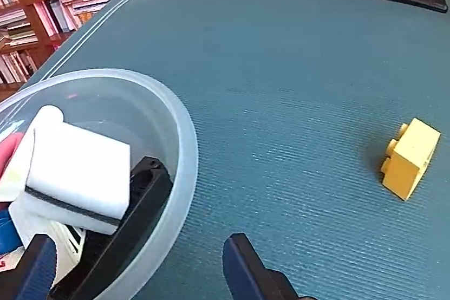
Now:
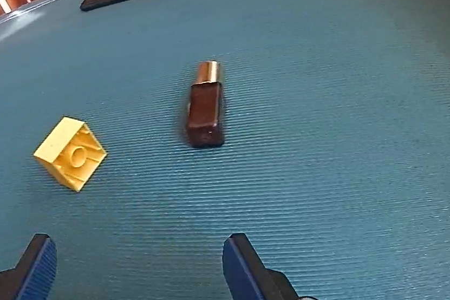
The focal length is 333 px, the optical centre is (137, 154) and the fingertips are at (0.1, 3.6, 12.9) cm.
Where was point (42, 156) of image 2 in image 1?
[406, 156]
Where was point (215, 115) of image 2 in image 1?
out of view
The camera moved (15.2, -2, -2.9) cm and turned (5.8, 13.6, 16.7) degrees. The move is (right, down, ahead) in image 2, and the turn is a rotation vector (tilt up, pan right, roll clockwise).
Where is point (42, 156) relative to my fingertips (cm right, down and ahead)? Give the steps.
Match in image 1: (406, 156)
Lens distortion: too large to triangulate
Estimated depth ~ 18.6 cm
Right of the camera = (x - centre x) * depth / focal length = (42 - 137) * 18.6 / 333 = -5.3 cm
Down from the camera = (y - centre y) * depth / focal length = (156 - 154) * 18.6 / 333 = 0.1 cm
Offset = (right, down, depth) - fingertips = (-5.3, 0.1, 18.6) - (0.1, 3.6, 12.9) = (-5.4, -3.5, 5.7) cm
Between the fingers? no
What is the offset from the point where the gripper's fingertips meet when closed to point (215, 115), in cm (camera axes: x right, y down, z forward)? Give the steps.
Match in image 1: out of view, so can't triangulate
Estimated depth ~ 17.4 cm
Right of the camera = (x - centre x) * depth / focal length = (215 - 137) * 17.4 / 333 = 4.1 cm
Down from the camera = (y - centre y) * depth / focal length = (115 - 154) * 17.4 / 333 = -2.0 cm
Offset = (right, down, depth) - fingertips = (4.1, -2.0, 17.4) - (0.1, 3.6, 12.9) = (4.0, -5.6, 4.5) cm
Between the fingers? no
